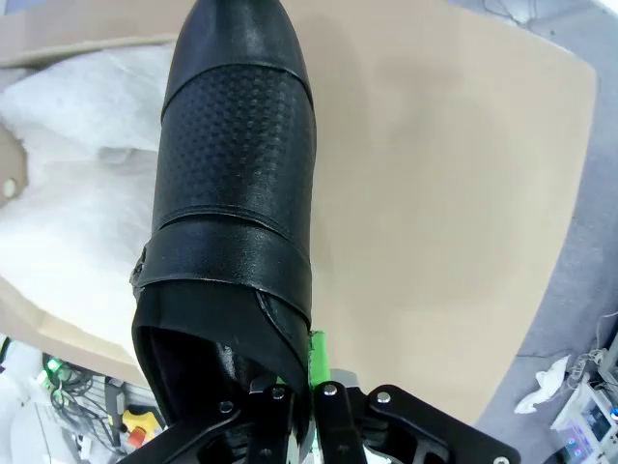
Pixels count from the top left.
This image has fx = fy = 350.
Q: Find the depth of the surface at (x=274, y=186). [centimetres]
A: 12.1 cm
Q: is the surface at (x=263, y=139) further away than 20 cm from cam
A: no
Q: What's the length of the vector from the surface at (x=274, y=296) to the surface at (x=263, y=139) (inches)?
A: 2.2 in
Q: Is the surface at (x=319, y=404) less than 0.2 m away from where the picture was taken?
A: yes
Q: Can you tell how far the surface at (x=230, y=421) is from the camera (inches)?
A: 3.6 in
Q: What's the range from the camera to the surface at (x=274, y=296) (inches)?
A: 4.3 in
